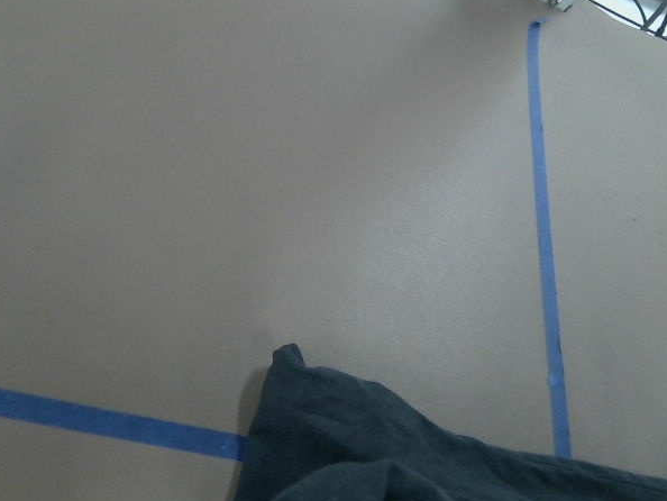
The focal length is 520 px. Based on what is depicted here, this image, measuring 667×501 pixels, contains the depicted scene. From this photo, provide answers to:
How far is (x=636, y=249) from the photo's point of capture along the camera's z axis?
0.344 meters

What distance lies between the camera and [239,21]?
1.063 ft

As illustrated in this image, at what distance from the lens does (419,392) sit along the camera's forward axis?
255 mm

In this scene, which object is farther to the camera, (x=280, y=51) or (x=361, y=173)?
(x=280, y=51)

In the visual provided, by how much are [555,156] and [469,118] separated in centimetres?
6.6

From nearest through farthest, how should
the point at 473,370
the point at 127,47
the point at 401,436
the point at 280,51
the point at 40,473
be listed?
the point at 40,473 → the point at 401,436 → the point at 473,370 → the point at 127,47 → the point at 280,51

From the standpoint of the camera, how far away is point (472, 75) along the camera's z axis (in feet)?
1.208

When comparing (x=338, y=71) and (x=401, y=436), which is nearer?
(x=401, y=436)

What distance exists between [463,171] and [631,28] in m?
0.270

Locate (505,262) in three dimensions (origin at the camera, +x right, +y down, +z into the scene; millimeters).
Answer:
(101, 7, 306)

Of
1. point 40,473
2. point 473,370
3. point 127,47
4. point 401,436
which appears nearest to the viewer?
point 40,473

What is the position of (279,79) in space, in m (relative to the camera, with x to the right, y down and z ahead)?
(-0.033, -0.103, 0.313)

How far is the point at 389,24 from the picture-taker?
36.5 centimetres

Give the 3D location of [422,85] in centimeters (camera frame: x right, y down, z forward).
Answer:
(6.0, -11.0, 34.8)

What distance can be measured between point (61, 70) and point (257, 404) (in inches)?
7.86

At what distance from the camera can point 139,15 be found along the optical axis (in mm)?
302

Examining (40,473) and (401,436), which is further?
(401,436)

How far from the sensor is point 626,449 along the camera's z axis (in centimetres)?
27.7

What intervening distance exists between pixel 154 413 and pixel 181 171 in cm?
12.0

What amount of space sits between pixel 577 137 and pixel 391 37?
0.495 feet

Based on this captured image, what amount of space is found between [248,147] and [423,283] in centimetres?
12.1

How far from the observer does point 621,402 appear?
0.289 m

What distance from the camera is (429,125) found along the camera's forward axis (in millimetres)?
335
